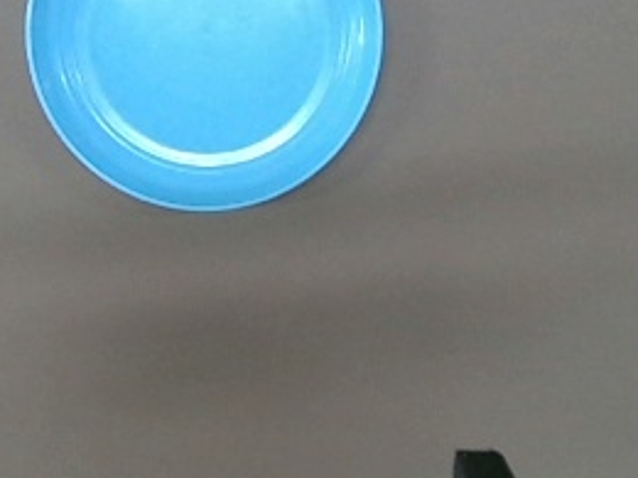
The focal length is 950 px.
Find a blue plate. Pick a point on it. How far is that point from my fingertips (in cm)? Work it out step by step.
Where the fingertips would meet: at (176, 473), depth ~ 16.4 cm
Blue plate: at (207, 30), depth ~ 54.2 cm
Ahead = object depth - fingertip depth = 54.2 - 16.4 = 37.8 cm
Right of the fingertips ~ -0.6 cm
Down from the fingertips ~ -11.0 cm
Total distance = sqrt(ahead**2 + right**2 + down**2) = sqrt(37.8**2 + (-0.6)**2 + (-11.0)**2) = 39.4 cm
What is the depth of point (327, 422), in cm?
57.3
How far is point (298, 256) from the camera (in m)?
0.56
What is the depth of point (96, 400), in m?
0.58
